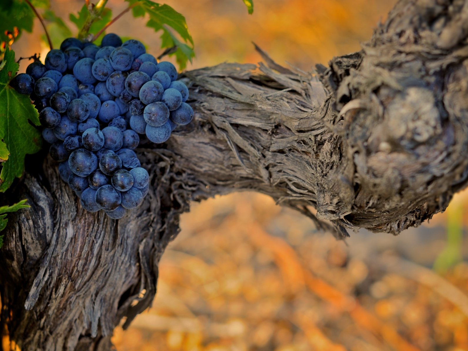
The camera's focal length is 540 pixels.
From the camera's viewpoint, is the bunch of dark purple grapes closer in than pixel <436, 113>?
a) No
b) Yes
a

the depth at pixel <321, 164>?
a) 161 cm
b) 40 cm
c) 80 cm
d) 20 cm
b

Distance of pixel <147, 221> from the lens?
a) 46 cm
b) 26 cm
a

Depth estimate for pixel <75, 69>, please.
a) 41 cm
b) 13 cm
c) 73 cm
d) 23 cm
a

